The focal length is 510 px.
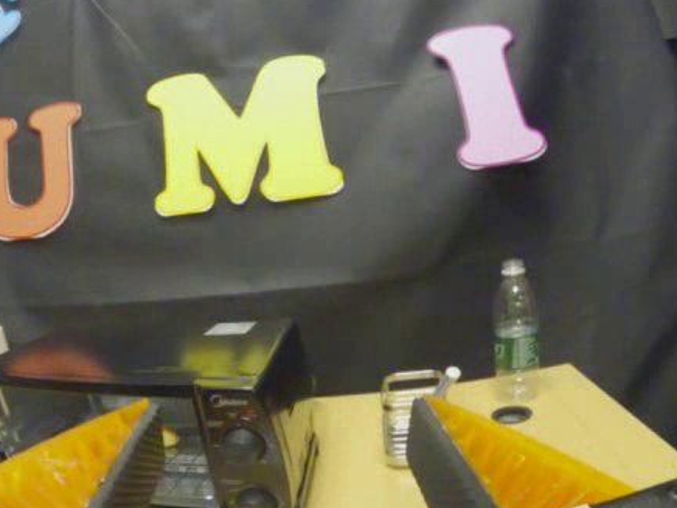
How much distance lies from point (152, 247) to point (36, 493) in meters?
0.871

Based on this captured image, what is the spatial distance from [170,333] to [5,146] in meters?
0.753

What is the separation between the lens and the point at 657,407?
2.585ft

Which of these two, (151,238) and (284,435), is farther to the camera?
(151,238)

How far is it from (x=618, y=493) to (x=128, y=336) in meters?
0.559

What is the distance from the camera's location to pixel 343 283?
871 millimetres

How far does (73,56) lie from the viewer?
0.908 metres

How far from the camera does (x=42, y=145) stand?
3.001 ft

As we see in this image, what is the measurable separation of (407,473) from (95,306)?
0.707m

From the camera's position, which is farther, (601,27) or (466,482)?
(601,27)

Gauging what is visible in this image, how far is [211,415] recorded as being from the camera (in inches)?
14.80

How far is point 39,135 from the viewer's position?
3.005 feet

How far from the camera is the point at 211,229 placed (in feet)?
2.959

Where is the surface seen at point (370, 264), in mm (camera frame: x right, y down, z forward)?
(56, 22, 864)

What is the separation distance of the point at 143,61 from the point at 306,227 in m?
0.534

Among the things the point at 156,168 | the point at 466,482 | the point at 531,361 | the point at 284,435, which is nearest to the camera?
the point at 466,482

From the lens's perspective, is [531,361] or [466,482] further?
[531,361]

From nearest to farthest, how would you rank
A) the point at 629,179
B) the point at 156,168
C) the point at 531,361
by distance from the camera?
the point at 531,361 → the point at 629,179 → the point at 156,168

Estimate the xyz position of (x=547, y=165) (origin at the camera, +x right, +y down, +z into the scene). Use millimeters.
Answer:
(377, -170, 824)

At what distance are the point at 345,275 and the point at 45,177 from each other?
2.188 ft

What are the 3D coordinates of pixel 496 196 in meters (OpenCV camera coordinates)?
(0.277, -0.108, 0.835)

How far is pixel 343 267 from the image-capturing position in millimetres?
872

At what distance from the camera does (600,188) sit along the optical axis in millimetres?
807
